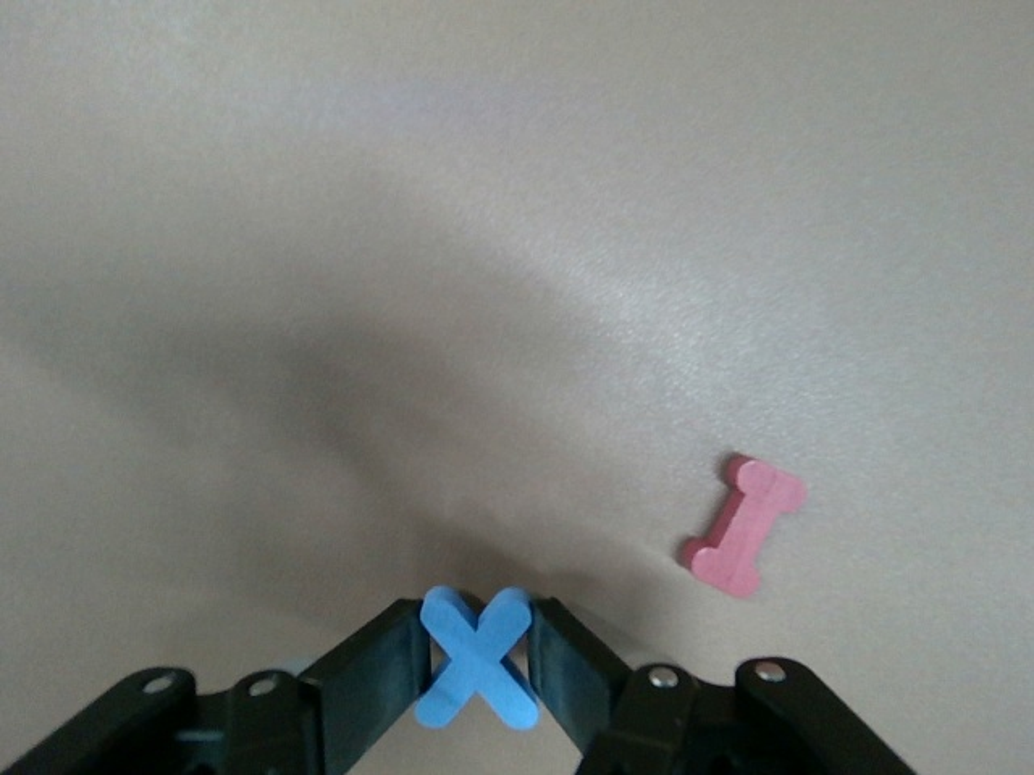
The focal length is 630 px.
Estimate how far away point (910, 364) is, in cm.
15.2
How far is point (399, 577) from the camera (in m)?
0.155
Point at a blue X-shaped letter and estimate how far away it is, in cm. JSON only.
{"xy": [477, 661], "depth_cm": 13.7}
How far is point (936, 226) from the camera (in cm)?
14.9
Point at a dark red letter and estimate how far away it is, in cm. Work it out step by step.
Pixel: (743, 525)
Edge pixels: (710, 585), (773, 467)
Span in pixels = sqrt((773 - 710)**2 + (585 - 467)**2) = 134 px
Real span ~ 3.2 cm
Depth = focal length * real span / span in pixels = 630 * 3.2 / 134 = 15.0 cm
